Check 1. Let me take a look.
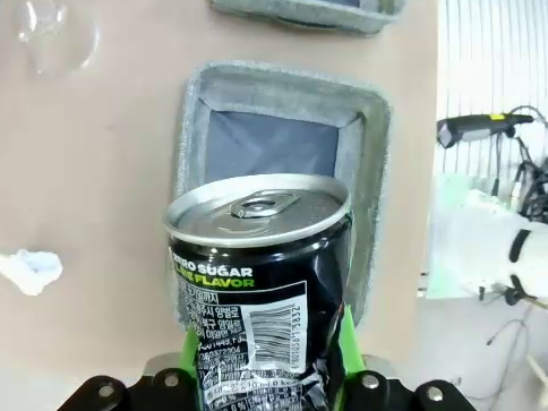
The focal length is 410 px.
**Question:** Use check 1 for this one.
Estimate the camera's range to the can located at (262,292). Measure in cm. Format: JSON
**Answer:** {"estimate_cm": 10.1}

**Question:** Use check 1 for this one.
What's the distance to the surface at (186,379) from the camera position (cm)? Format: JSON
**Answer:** {"estimate_cm": 10.2}

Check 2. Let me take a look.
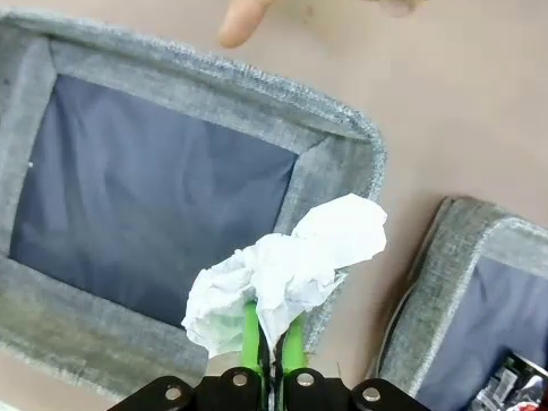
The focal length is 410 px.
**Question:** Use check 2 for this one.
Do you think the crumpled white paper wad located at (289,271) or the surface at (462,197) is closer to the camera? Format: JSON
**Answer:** {"estimate": "crumpled white paper wad located at (289,271)"}

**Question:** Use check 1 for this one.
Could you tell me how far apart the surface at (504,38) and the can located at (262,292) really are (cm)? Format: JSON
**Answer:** {"estimate_cm": 88.1}

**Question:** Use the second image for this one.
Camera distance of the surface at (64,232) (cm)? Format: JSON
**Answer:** {"estimate_cm": 30.2}

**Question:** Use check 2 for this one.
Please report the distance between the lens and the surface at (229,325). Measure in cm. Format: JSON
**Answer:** {"estimate_cm": 14.6}

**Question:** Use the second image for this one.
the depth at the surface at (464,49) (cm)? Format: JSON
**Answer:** {"estimate_cm": 31.4}

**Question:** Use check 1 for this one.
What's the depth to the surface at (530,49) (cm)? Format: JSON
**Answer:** {"estimate_cm": 74.6}

